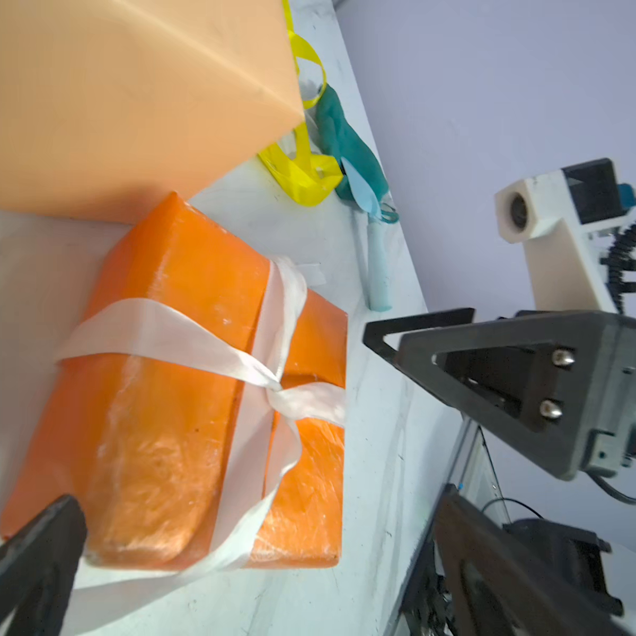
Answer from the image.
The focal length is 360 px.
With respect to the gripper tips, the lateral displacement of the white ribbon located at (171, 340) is 3.6 cm to the left.
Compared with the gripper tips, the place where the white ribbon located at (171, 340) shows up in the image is higher.
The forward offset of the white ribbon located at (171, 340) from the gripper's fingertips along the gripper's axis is 5.3 cm.
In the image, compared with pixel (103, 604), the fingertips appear higher.
